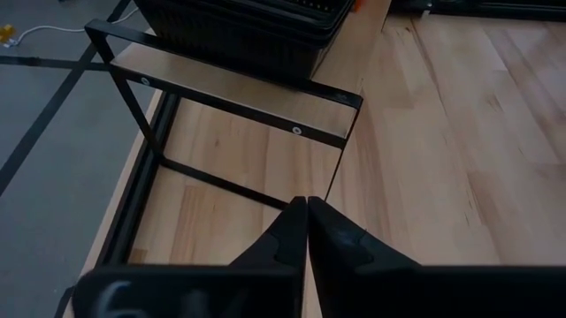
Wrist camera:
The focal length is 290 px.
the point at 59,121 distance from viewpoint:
55.8 inches
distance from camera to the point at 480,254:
12.0 inches
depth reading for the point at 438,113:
16.4 inches
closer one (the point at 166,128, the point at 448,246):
The point at 448,246
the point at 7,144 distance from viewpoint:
52.5 inches
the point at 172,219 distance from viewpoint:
12.2 inches
